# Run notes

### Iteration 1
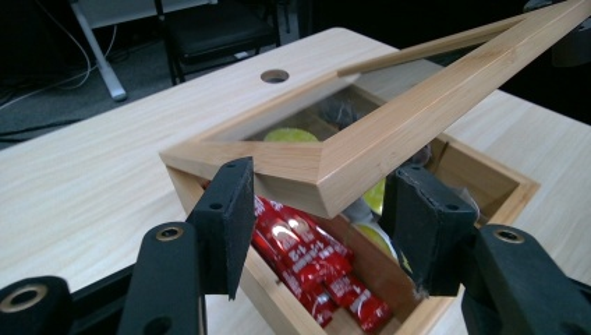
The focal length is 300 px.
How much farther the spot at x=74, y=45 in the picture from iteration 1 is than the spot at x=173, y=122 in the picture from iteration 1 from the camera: 1.271 m.
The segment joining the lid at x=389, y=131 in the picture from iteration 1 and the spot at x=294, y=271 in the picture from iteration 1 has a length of 0.154 m.

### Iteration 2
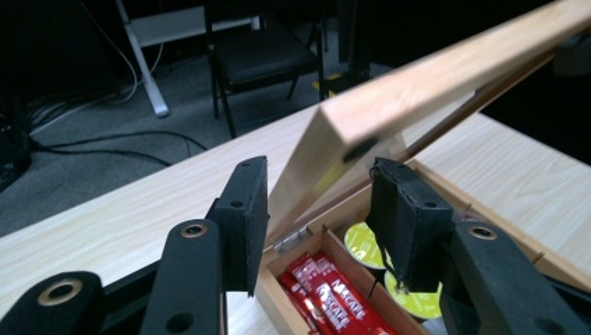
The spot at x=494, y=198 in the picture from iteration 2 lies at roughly 0.410 m from the camera.
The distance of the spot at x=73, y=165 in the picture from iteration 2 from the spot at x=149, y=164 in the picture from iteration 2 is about 0.354 m.

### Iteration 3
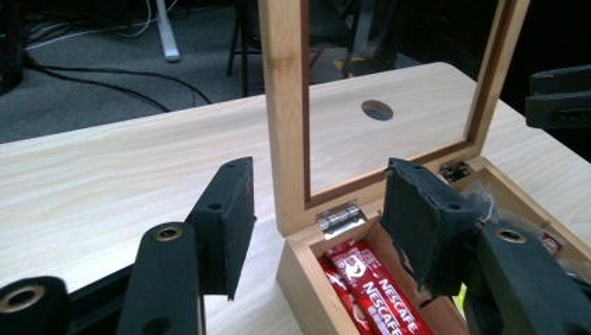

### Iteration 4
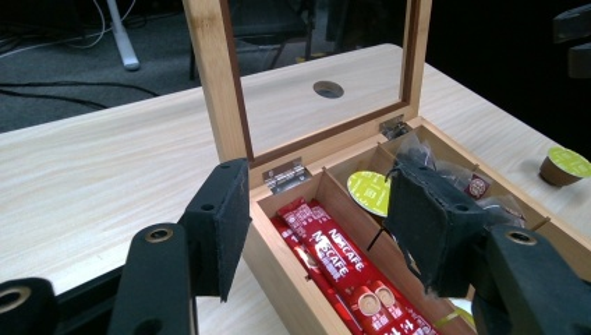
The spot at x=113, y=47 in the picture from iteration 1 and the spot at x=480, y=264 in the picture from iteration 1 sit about 2.398 m from each other.
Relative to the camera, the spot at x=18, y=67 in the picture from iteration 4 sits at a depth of 1.390 m.
